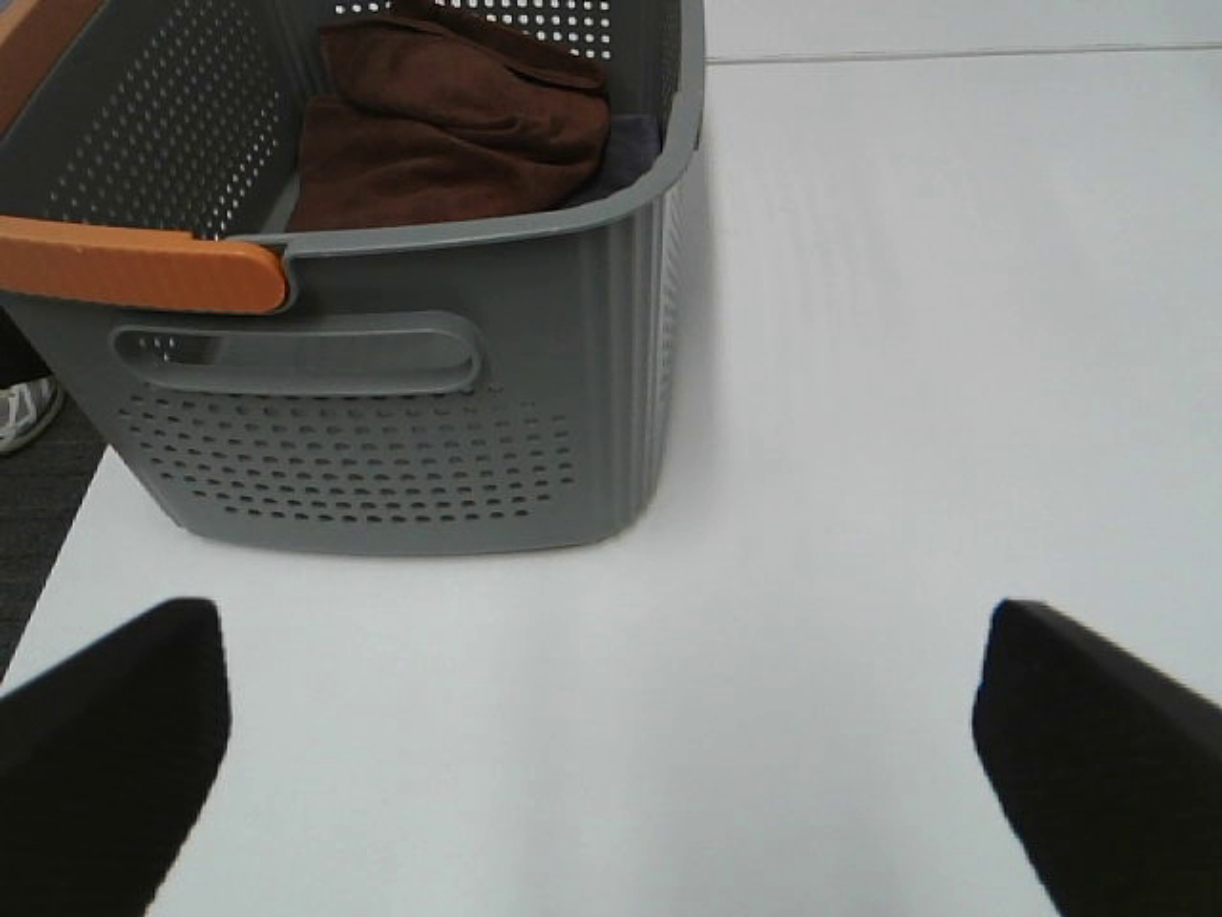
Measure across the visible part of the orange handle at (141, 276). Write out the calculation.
Real span ≈ 2.3 cm
Edge pixels: (139, 307), (145, 230)
Apparent span = √((145 − 139)² + (307 − 230)²) = 77 px
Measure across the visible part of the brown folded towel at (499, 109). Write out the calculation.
Real span ≈ 20.1 cm
Edge pixels: (303, 118), (608, 104)
Apparent span = √((608 − 303)² + (118 − 104)²) = 305 px
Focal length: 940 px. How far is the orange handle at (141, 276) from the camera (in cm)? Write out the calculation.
Depth = focal length × real span / apparent span = 940 × 2.3 / 77 = 28.1 cm
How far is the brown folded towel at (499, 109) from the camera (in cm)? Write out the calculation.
Depth = focal length × real span / apparent span = 940 × 20.1 / 305 = 61.9 cm
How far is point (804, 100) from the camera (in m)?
0.636
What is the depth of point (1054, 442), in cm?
44.0
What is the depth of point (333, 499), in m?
0.385
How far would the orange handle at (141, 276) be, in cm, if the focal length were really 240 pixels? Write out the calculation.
Depth = focal length × real span / apparent span = 240 × 2.3 / 77 = 7.2 cm
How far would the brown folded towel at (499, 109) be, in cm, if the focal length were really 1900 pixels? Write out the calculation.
Depth = focal length × real span / apparent span = 1900 × 20.1 / 305 = 125.2 cm
